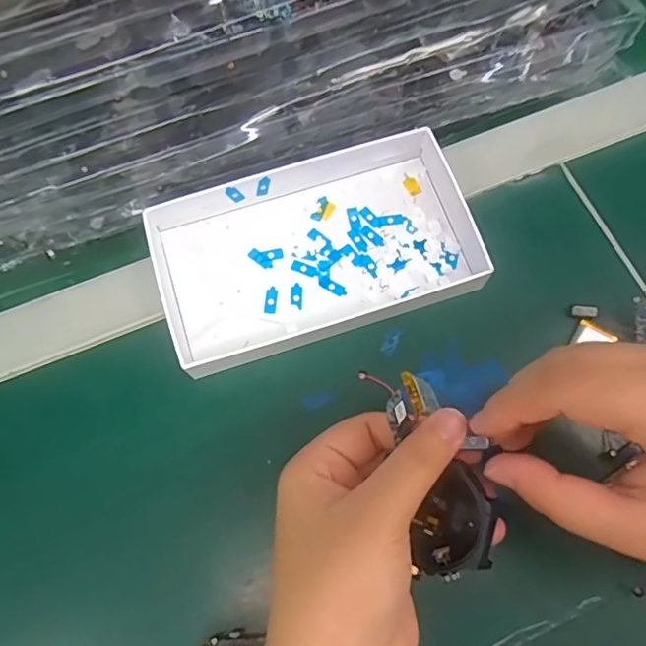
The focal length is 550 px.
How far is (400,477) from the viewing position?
0.210m

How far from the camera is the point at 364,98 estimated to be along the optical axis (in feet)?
1.052

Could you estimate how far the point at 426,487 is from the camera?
0.690 ft

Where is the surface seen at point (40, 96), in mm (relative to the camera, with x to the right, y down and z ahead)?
(-128, -102, 250)

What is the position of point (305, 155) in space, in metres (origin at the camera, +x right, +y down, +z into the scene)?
(-0.011, -0.104, 0.340)

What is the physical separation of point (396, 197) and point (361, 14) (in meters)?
0.101

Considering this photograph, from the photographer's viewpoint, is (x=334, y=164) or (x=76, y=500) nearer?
(x=334, y=164)

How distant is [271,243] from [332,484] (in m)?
0.158

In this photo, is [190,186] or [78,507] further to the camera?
[78,507]

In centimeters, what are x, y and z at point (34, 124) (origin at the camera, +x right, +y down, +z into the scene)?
(-13.7, -9.5, 26.3)

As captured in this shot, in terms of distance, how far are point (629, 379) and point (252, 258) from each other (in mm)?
212

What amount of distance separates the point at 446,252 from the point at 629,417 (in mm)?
165

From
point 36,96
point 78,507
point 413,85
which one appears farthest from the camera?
point 78,507

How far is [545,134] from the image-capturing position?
1.194ft

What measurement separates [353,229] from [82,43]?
16.7cm

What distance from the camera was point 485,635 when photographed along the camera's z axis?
455 mm

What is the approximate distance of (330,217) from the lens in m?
0.335

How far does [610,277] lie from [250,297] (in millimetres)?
210

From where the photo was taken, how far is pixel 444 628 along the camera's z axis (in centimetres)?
46.6

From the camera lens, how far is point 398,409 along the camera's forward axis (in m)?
0.222

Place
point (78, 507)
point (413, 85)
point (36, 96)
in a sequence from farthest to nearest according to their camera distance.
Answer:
point (78, 507)
point (413, 85)
point (36, 96)

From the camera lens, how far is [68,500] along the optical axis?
0.521 metres
